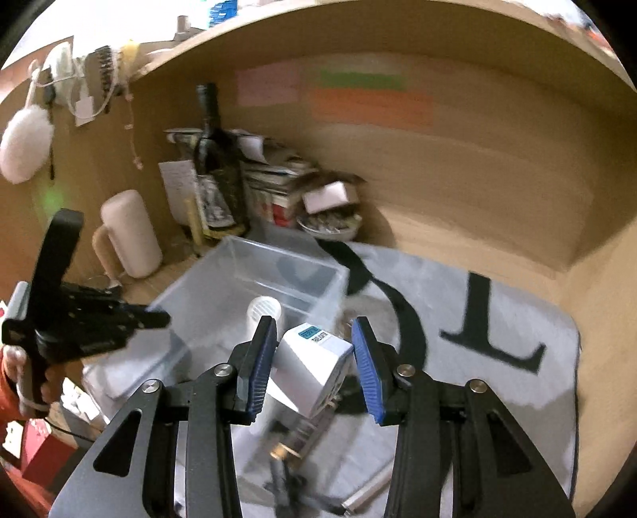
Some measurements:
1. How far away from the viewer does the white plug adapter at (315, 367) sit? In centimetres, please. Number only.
9.8
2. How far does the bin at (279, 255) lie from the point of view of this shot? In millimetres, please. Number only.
280
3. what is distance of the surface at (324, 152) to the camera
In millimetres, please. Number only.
413
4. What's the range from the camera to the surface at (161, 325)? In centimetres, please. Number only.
20.7
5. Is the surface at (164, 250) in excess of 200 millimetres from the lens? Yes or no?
Yes
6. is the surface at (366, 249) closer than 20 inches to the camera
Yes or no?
Yes
